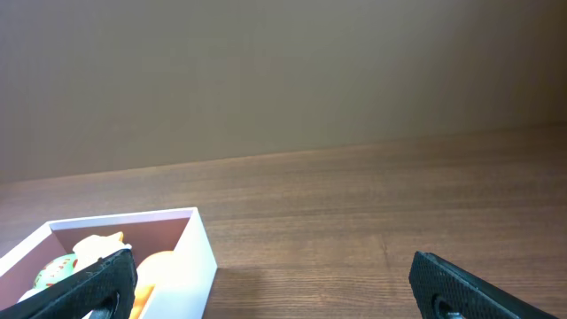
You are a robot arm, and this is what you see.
gap between jaw tips and the toy @ (152, 268)? Report lengths in metres. Use a full sentence.
Answer: The gap between the jaw tips and the toy @ (152, 268) is about 0.244 metres.
What lateral and vertical jog brings the TCP onto the line toward the green ball @ (56, 271)? Report lengths in metres. Use a full sentence.
Answer: To point right at the green ball @ (56, 271), I need to shift 0.237 metres left and 0.161 metres down.
What is the depth gap between the gripper fingertips and the green ball @ (56, 271), along the approach direction only? Report lengths in metres. Use a full sentence.
Answer: Ignoring sideways offset, the green ball @ (56, 271) is ahead of the fingertips along the tool axis by 0.149 metres.
